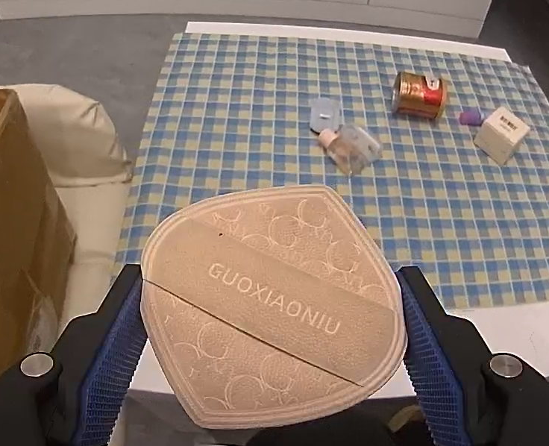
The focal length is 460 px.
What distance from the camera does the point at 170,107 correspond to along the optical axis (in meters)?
0.566

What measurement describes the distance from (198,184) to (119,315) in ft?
1.368

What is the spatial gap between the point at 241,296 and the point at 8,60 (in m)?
1.549

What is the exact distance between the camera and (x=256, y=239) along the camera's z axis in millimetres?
117

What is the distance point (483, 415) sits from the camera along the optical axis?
0.073 m

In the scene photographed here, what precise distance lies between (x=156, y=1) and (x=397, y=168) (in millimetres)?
1199

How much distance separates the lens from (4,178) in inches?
12.44

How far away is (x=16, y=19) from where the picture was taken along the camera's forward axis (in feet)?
4.568

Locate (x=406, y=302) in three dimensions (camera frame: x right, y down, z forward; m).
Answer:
(0.032, 0.020, 0.110)

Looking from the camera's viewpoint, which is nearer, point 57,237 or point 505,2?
point 57,237

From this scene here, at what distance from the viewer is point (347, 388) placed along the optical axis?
0.101 meters

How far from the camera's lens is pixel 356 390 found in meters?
0.101

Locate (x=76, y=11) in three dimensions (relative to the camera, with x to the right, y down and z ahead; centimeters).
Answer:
(-70.3, -72.5, 138.8)

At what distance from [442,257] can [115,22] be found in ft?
4.457

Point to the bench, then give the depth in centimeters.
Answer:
[533,341], 42.5 centimeters

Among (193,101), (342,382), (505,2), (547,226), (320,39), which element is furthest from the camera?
(505,2)

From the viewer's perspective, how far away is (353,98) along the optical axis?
59.6 cm

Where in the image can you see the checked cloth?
[369,221]

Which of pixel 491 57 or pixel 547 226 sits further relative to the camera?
pixel 491 57
